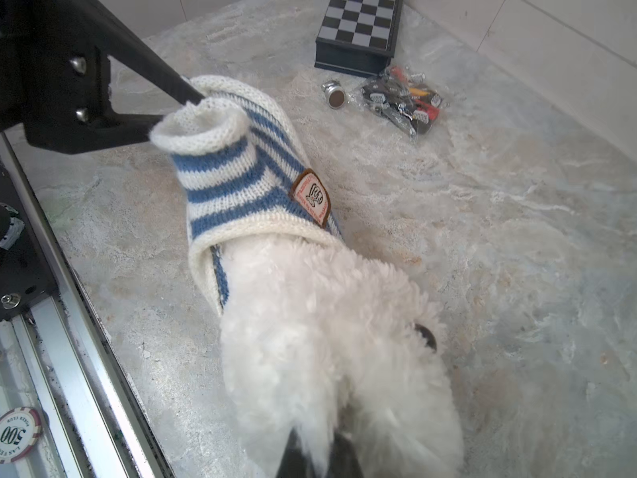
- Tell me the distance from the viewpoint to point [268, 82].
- 451 millimeters.
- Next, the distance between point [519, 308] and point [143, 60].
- 398 millimeters.
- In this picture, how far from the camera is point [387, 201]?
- 365 millimeters.
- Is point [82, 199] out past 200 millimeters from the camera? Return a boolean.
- True
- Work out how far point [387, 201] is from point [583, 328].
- 259 millimeters.
